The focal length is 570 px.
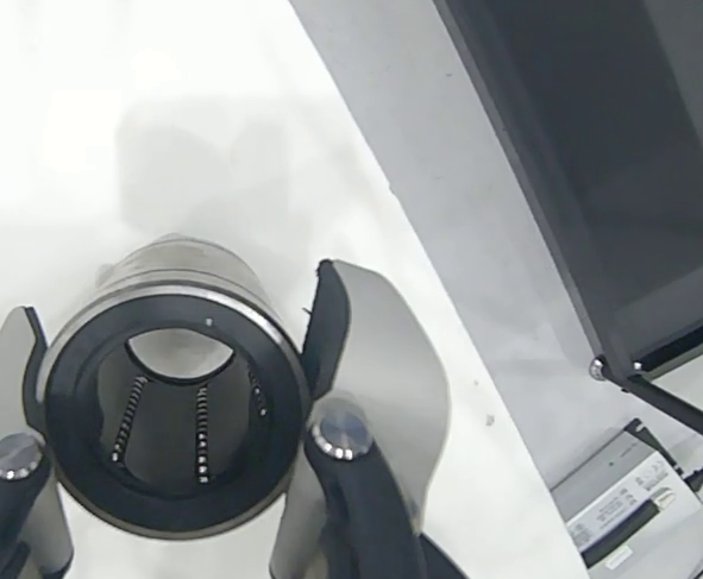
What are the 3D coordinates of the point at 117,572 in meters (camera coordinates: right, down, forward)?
(-0.086, 0.107, 0.194)

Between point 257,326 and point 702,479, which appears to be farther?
point 702,479

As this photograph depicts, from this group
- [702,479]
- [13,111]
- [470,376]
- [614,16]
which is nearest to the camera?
[13,111]

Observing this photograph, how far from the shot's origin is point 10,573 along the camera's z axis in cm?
6.9

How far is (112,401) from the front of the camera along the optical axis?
112 millimetres

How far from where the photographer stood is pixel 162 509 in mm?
98

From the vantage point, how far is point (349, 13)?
81.4cm

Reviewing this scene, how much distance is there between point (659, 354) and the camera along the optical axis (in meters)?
0.91

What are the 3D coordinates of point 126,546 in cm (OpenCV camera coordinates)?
(-8.1, 9.5, 19.3)

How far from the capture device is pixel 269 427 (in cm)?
10.2

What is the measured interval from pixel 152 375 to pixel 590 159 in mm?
800

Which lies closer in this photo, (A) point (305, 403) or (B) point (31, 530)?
(B) point (31, 530)

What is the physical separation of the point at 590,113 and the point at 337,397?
0.83 metres

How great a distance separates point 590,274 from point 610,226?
0.220ft

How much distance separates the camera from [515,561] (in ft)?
0.77

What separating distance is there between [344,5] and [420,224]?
0.32m

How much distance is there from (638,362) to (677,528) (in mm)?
340

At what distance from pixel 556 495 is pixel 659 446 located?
16.3 centimetres

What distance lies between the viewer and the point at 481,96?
849 mm

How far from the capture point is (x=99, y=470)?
9.4 cm

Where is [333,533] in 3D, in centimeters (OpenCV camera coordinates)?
(-0.3, 3.6, 8.3)

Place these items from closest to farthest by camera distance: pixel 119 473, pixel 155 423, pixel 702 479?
pixel 119 473, pixel 155 423, pixel 702 479

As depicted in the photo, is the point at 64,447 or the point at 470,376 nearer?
the point at 64,447
